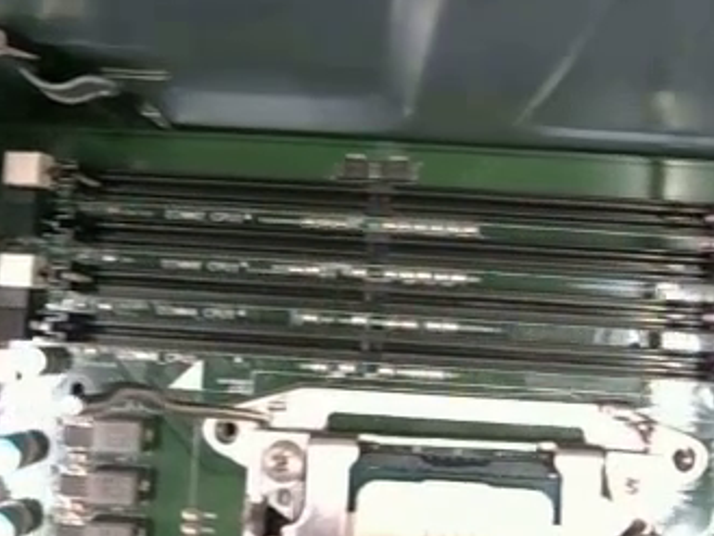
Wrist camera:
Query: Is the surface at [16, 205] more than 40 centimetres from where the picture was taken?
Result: no
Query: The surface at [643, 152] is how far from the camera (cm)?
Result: Roughly 18.2 centimetres from the viewpoint.
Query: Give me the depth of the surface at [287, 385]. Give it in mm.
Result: Around 178 millimetres.
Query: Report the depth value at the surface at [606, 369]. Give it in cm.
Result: It's 17.9 centimetres away.
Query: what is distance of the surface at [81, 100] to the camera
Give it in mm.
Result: Approximately 170 millimetres.
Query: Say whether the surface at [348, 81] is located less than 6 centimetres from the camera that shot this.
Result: no
